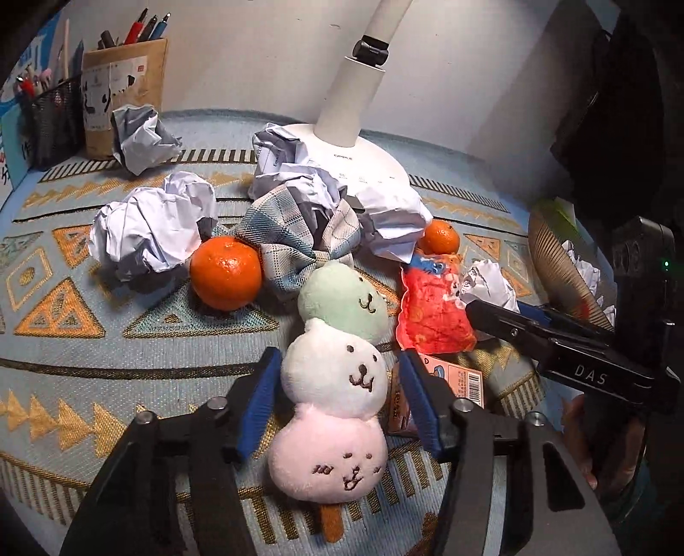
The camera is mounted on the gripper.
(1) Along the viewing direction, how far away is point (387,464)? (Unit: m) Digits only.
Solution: 0.111
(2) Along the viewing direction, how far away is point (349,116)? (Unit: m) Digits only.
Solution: 0.237
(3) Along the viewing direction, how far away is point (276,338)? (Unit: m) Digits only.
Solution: 0.135
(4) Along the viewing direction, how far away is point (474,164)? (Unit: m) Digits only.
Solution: 0.414
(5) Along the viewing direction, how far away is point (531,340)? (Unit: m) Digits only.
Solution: 0.115
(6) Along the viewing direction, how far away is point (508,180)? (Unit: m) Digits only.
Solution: 0.477
